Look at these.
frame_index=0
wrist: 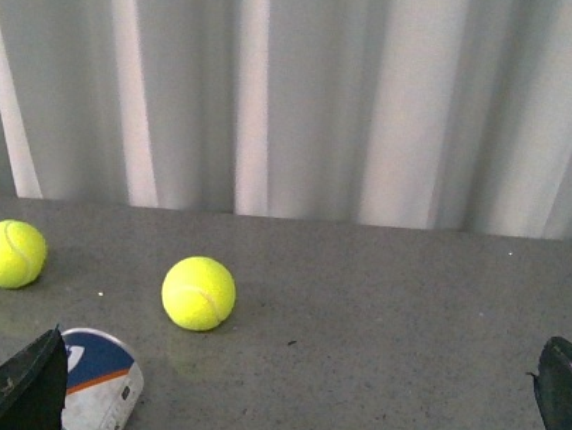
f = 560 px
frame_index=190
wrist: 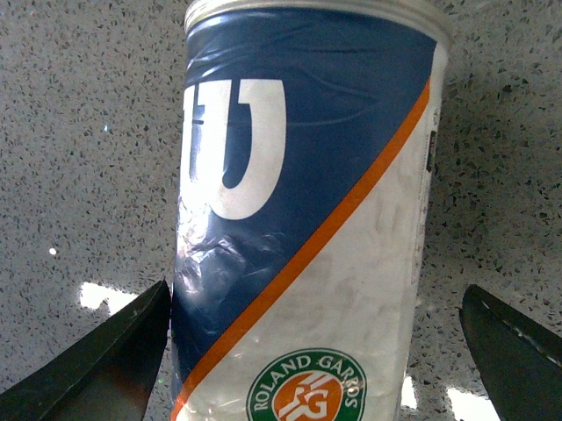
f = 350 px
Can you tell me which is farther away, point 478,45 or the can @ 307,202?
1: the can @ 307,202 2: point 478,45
2

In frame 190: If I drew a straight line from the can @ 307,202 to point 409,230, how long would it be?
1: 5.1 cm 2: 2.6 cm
2

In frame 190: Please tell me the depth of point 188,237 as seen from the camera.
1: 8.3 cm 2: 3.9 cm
1

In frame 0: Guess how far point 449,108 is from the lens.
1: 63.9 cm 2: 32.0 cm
1

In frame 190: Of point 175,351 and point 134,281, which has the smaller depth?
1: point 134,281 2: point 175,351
2

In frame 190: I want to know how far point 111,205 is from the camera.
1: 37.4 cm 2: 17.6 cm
2

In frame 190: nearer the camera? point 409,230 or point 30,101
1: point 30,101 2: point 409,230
2

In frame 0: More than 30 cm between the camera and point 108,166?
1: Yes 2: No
1

